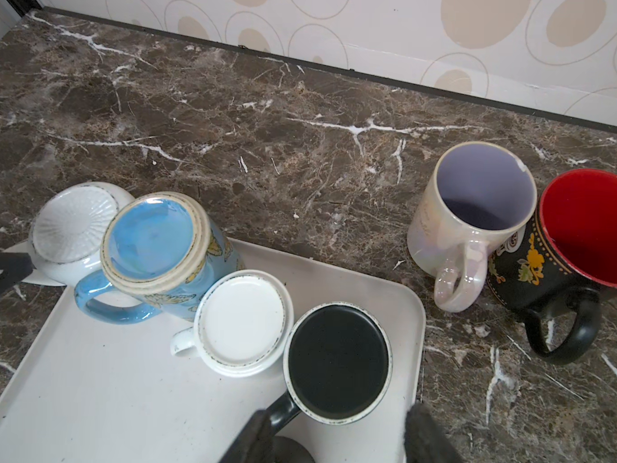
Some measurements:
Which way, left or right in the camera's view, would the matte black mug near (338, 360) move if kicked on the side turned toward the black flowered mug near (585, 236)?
Left.

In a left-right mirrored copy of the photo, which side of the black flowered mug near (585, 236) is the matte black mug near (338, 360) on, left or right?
Right.

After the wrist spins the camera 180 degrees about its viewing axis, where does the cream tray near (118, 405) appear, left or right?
Right.

